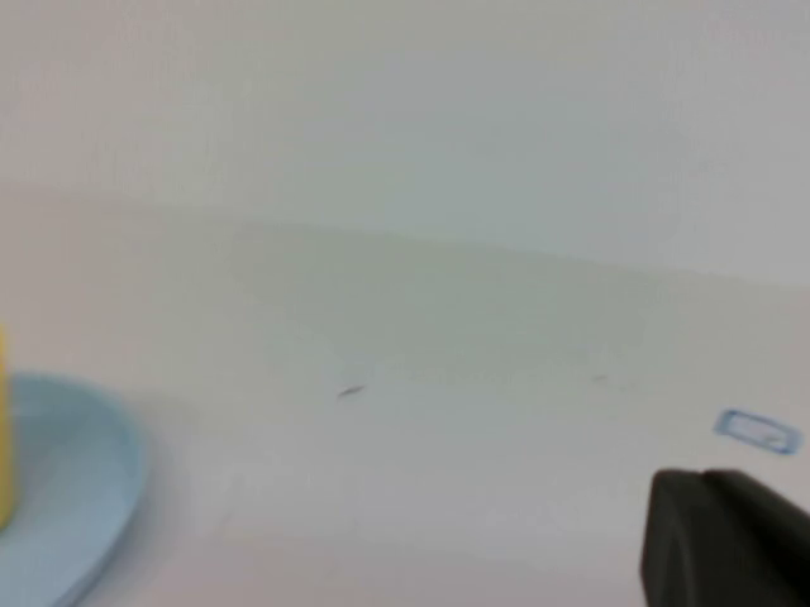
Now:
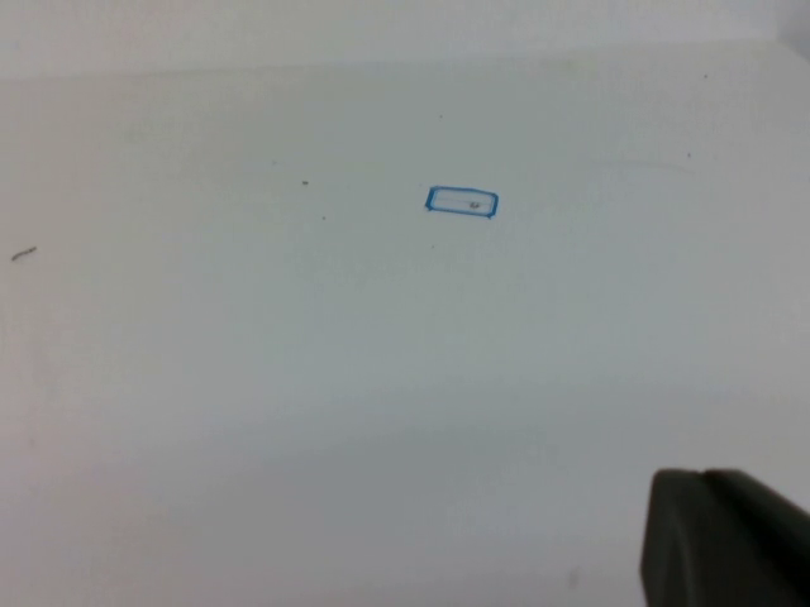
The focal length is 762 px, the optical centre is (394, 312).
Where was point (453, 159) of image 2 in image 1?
[748, 385]
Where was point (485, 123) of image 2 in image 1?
[786, 355]
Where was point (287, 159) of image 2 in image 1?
[580, 349]
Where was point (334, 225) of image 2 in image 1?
[618, 424]
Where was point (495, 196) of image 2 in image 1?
[791, 433]
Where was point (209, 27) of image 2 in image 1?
[528, 217]
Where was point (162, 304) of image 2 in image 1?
[451, 459]
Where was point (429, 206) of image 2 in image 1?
[723, 430]
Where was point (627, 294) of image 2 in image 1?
out of view
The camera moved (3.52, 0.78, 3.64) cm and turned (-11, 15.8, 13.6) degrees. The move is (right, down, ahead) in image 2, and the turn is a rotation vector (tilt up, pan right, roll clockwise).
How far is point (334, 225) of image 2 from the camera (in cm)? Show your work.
Match in image 1: (618, 424)
Lens distortion: small
With the camera's turn undone = (618, 424) rotated by (11, -15.8, -13.6) degrees = (404, 247)
Shift in x = 404 − 334 = 70 px
Pixels from centre = 404 − 394 = 10 px
Depth = (focal length × move right − pixels from centre × move ahead) ÷ shift = (762 × 3.52 − 10 × 3.64) ÷ 70 = (2682.24 − 36.4) ÷ 70 = 2645.84 ÷ 70 = 37.8 cm
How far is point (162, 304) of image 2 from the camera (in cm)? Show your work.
Match in image 1: (451, 459)
Lens distortion: small
With the camera's turn undone = (451, 459) rotated by (11, -15.8, -13.6) degrees = (257, 320)
Shift in x = 257 − 162 = 95 px
Pixels from centre = 257 − 394 = -137 px
Depth = (focal length × move right − pixels from centre × move ahead) ÷ shift = (762 × 3.52 − (-137) × 3.64) ÷ 95 = (2682.24 − (-498.68)) ÷ 95 = 3180.92 ÷ 95 = 33.5 cm
